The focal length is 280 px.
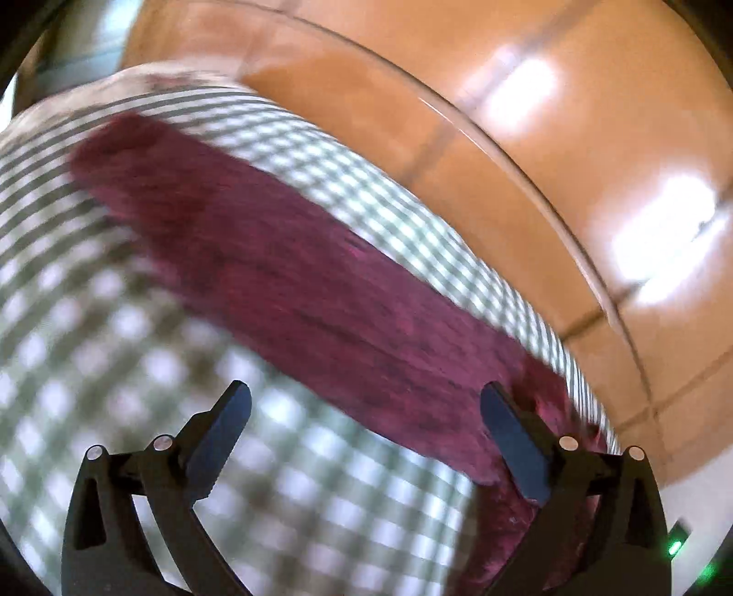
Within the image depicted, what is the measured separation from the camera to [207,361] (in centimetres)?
12.7

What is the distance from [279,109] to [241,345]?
1.092ft

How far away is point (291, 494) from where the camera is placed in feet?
0.389

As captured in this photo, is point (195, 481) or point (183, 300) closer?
point (195, 481)

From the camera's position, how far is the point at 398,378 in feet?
0.568

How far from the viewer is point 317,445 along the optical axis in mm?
142

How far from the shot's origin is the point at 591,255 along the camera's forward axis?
33.4 centimetres

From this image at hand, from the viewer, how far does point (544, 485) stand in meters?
0.055

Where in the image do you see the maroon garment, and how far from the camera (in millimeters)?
[320,293], 173 millimeters

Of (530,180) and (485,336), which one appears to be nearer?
(485,336)

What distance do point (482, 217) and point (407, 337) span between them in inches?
11.32

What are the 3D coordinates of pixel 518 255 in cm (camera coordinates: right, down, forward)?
(23.8, -8.3, 39.2)

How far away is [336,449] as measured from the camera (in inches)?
5.79

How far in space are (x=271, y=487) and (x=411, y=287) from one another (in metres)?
0.174

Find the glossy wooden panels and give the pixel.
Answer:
(664, 229)

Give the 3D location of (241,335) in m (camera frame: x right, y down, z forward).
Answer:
(-0.069, 0.015, 0.143)

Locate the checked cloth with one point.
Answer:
(115, 366)

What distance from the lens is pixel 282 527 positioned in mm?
105

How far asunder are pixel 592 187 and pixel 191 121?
19.96 inches

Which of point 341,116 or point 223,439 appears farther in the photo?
point 341,116
